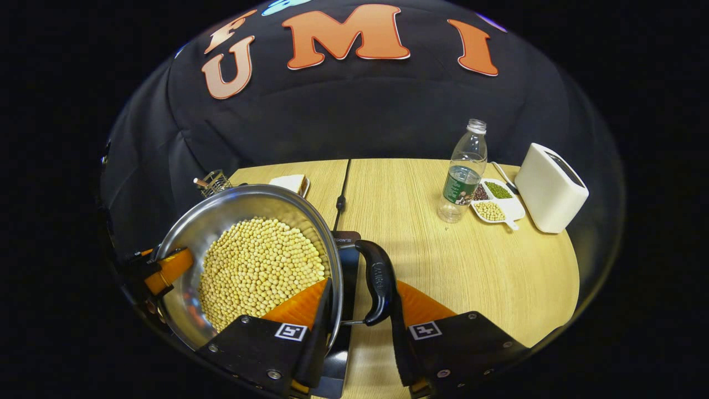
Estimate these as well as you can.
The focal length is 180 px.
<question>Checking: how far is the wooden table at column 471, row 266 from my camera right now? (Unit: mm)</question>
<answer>Roughly 267 millimeters.</answer>
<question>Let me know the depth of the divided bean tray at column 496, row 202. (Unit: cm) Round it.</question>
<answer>Roughly 36 centimeters.</answer>
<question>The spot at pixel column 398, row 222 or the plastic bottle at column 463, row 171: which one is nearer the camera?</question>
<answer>The plastic bottle at column 463, row 171.</answer>
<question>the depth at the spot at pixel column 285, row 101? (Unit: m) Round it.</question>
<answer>Roughly 0.51 meters.</answer>
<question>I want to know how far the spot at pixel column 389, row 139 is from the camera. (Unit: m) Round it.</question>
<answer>Roughly 0.61 meters.</answer>
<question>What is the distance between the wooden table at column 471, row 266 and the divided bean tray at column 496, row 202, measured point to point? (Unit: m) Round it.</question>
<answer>Roughly 0.23 meters.</answer>
